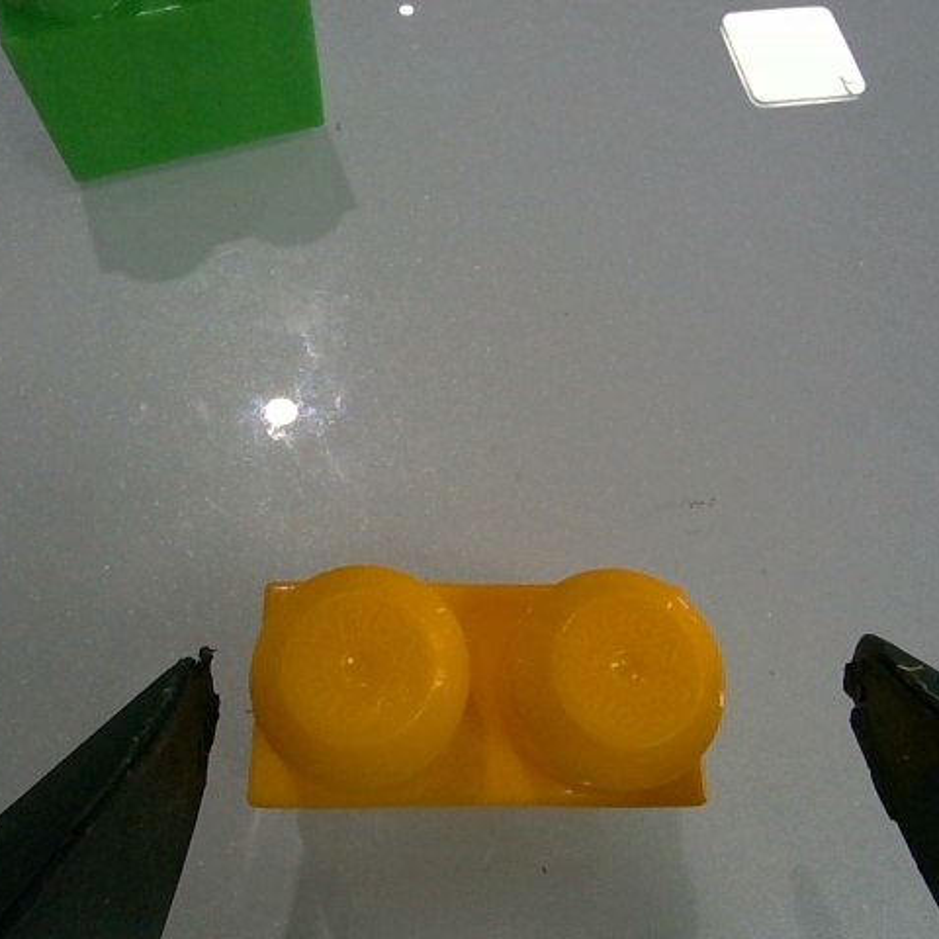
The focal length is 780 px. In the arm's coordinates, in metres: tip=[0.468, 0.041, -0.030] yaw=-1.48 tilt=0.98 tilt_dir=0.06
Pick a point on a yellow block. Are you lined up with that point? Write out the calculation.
Yellow block: pixel (486, 689)
Where the gripper would land if lowered vertically: (509, 645)
Gap right in the picture ≈ -0.004 m
Gap up in the picture ≈ -0.006 m
Picture right, in the arm's axes = (cos(yaw), sin(yaw)) = (cos(-1.48), sin(-1.48)) = (0.091, -0.996)
Picture up, in the arm's axes = (-sin(yaw), cos(yaw)) = (0.996, 0.091)
Move = gap right * picture right + gap up * picture up = -0.004 * (0.091, -0.996) + (-0.006) * (0.996, 0.091) = (-0.006, 0.003) m
Goal = tip + move = (0.468, 0.041) + (-0.006, 0.003) = (0.462, 0.044) m
Distance to move = sqrt((-0.006)^2 + 0.003^2) = 0.007 m
Lined up (within 0.02 m)? 0.007 < 0.02, so yes
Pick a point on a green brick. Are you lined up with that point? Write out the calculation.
Green brick: pixel (163, 81)
Where the gripper would land if lowered vertically: (509, 645)
Gap right in the picture ≈ -0.071 m
Gap up in the picture ≈ 0.127 m
Picture right, in the arm's axes = (cos(yaw), sin(yaw)) = (cos(-1.48), sin(-1.48)) = (0.091, -0.996)
Picture up, in the arm's axes = (-sin(yaw), cos(yaw)) = (0.996, 0.091)
Move = gap right * picture right + gap up * picture up = -0.071 * (0.091, -0.996) + 0.127 * (0.996, 0.091) = (0.120, 0.082) m
Goal = tip + move = (0.468, 0.041) + (0.120, 0.082) = (0.588, 0.123) m
Distance to move = sqrt(0.120^2 + 0.082^2) = 0.145 m
Lined up (within 0.02 m)? 0.145 >= 0.02, so no
